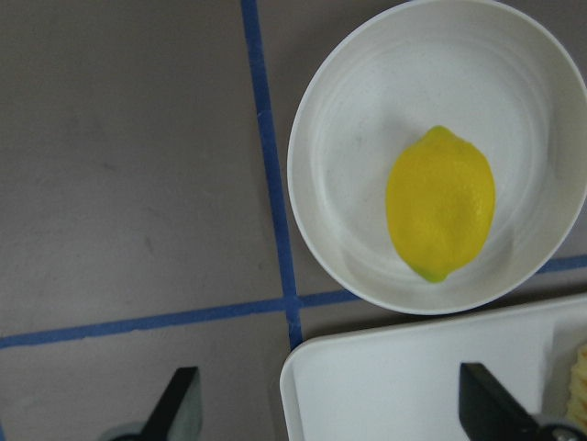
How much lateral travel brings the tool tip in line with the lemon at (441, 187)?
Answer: right 6.8 cm
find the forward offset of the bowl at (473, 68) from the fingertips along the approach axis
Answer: 13.3 cm
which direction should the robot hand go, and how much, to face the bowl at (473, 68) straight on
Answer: right 10.3 cm, up 14.2 cm
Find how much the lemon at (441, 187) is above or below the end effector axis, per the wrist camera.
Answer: up 6.7 cm
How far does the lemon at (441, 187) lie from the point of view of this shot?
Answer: 23.5 cm
